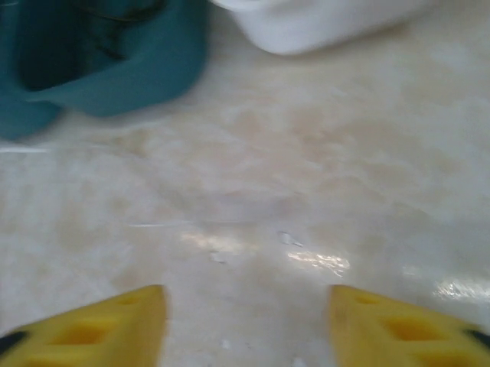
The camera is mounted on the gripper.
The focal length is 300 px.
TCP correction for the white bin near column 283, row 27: Right 2.3 centimetres / up 8.1 centimetres
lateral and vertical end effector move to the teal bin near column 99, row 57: Left 14.4 centimetres / up 5.9 centimetres
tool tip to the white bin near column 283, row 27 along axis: 13.7 centimetres
